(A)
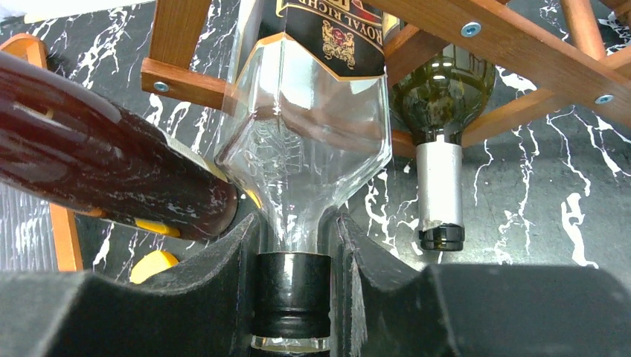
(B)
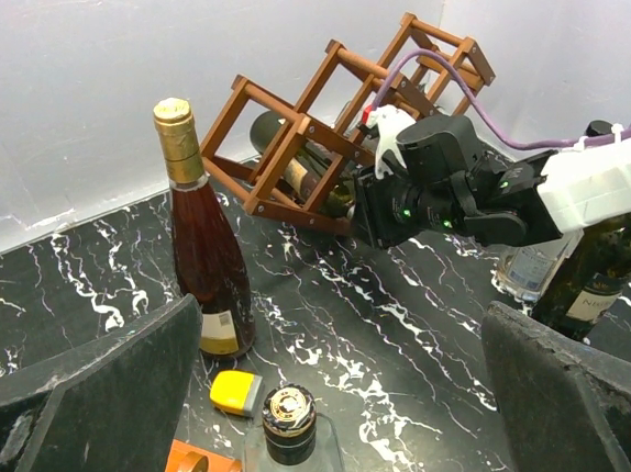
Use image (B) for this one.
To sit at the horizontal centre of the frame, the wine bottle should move left.
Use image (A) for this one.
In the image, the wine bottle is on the left.
